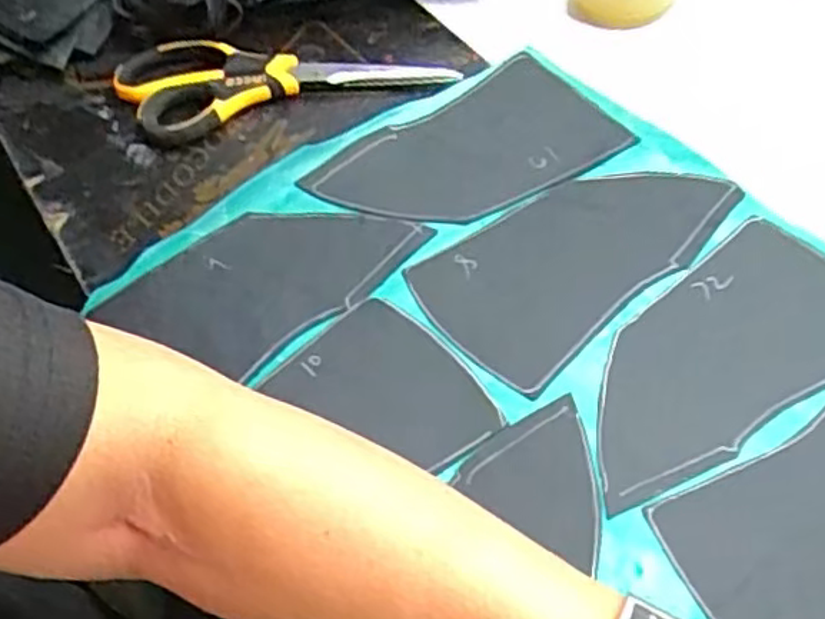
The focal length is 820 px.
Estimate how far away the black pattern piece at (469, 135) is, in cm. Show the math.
Edges: (300, 184), (632, 139)
Actual size ~ 19.0 cm
Size in the image = sqrt((632 - 300)**2 + (184 - 139)**2) = 335 px
Distance = focal length * actual size / size in the image = 820 * 19.0 / 335 = 46.5 cm
